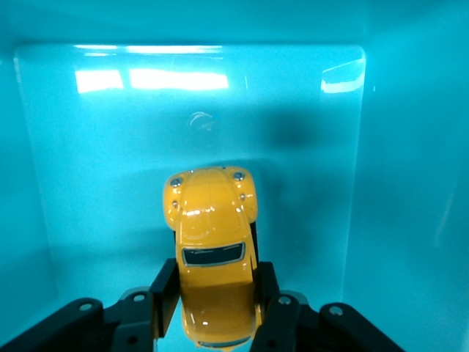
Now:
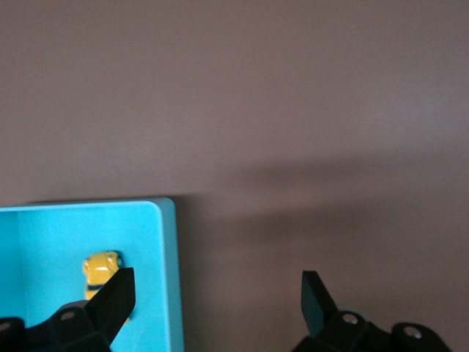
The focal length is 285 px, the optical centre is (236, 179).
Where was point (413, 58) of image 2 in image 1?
out of view
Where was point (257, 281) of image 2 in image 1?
out of view
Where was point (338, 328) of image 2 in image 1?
on the gripper
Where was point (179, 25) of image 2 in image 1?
out of view
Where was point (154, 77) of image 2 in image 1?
out of view
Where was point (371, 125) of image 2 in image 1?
out of view
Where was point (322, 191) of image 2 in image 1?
out of view
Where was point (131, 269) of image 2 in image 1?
on the gripper
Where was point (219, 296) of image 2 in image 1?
hidden
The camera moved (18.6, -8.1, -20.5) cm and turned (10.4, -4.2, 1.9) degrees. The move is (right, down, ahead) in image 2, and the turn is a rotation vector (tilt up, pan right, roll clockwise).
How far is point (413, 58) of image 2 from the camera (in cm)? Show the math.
Match in image 1: out of view, so can't triangulate
Depth ≈ 37.7 cm
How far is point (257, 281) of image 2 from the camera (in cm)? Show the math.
Match in image 1: out of view, so can't triangulate
Depth ≈ 39.8 cm
